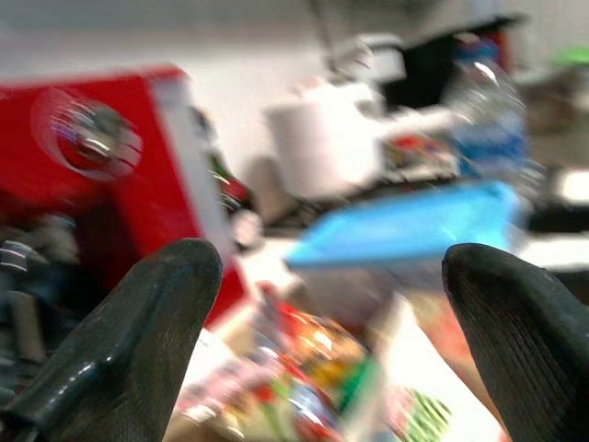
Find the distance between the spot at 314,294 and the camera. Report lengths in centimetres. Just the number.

31

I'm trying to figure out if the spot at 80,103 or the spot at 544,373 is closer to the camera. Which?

spot at 544,373

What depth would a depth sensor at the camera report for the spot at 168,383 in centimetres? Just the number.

7

